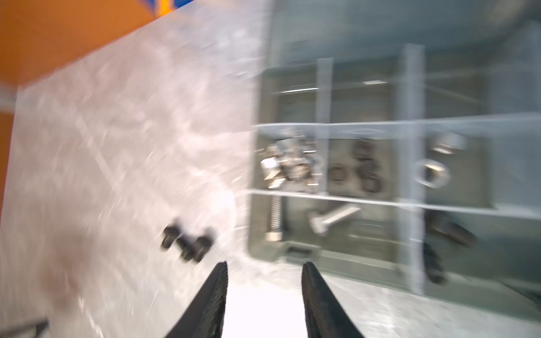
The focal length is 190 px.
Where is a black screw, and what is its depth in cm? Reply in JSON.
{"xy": [186, 255], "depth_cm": 26.3}
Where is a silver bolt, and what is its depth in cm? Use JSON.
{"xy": [275, 234], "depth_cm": 21.5}
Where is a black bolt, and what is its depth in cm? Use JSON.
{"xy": [172, 231], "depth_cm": 28.3}
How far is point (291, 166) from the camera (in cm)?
21.6
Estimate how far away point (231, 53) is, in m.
0.30
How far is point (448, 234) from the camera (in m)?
0.17
